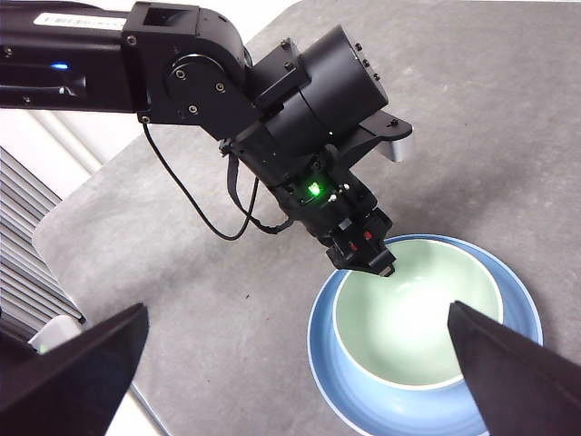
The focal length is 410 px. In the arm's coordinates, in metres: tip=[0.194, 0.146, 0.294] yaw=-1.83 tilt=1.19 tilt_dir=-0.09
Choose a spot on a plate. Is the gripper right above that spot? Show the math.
Plate: at (331, 395)
Spot straight below the gripper: below the image
Error right in the image ≈ -0.066 m
Error up in the image ≈ 0.077 m
Image right, in the arm's axes = (cos(yaw), sin(yaw)) = (cos(-1.83), sin(-1.83)) = (-0.256, -0.967)
Image up, in the arm's axes = (-sin(yaw), cos(yaw)) = (0.967, -0.256)
Move = error right · image right + error up · image up = -0.066 · (-0.256, -0.967) + 0.077 · (0.967, -0.256) = (0.091, 0.044) m
Target = tip + move = (0.194, 0.146) + (0.091, 0.044) = (0.285, 0.190) m
Length of the move = √(0.091² + 0.044²) = 0.101 m
Lined up (within 0.02 m)? 0.101 ≥ 0.02, so no
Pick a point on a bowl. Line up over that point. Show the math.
Bowl: at (413, 319)
Spot straight below the gripper: below the image
Error right in the image ≈ 0.014 m
Error up in the image ≈ 0.140 m
Image right, in the arm's axes = (cos(yaw), sin(yaw)) = (cos(-1.83), sin(-1.83)) = (-0.256, -0.967)
Image up, in the arm's axes = (-sin(yaw), cos(yaw)) = (0.967, -0.256)
Move = error right · image right + error up · image up = 0.014 · (-0.256, -0.967) + 0.140 · (0.967, -0.256) = (0.132, -0.049) m
Target = tip + move = (0.194, 0.146) + (0.132, -0.049) = (0.326, 0.097) m
Length of the move = √(0.132² + (-0.049)²) = 0.141 m
Lined up to begin with (within 0.02 m)? 0.141 ≥ 0.02, so no
